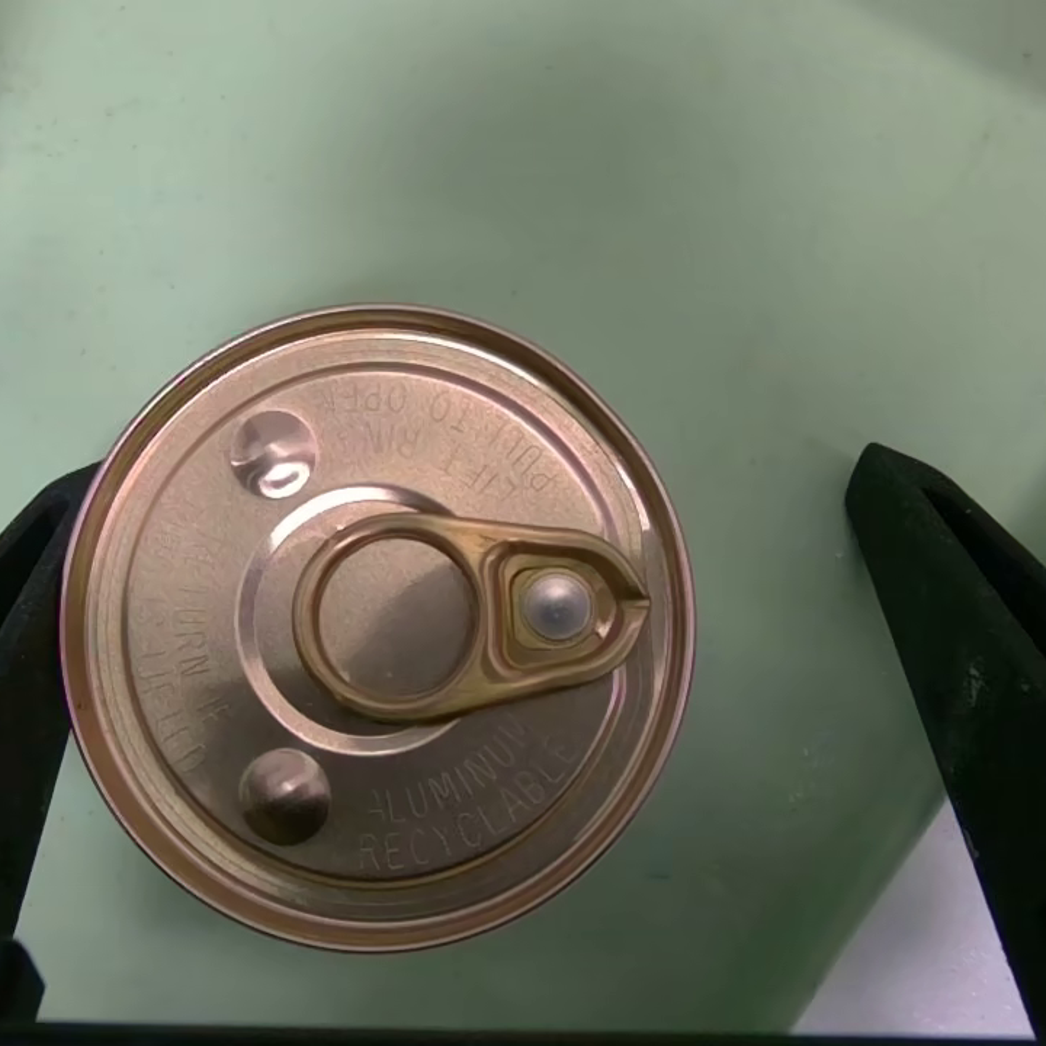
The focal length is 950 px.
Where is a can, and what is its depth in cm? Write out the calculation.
Pixel: (376, 607)
Opposite edges: (376, 305), (376, 950)
Size in the image = 950 - 305 = 645 px
Real size ≈ 6.1 cm
Distance = focal length × real size / size in the image = 950 × 6.1 / 645 = 9.0 cm
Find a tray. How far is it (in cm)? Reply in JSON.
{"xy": [926, 227], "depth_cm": 11.8}
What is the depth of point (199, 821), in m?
0.091
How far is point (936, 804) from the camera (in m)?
0.109
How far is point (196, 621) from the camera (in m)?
0.089
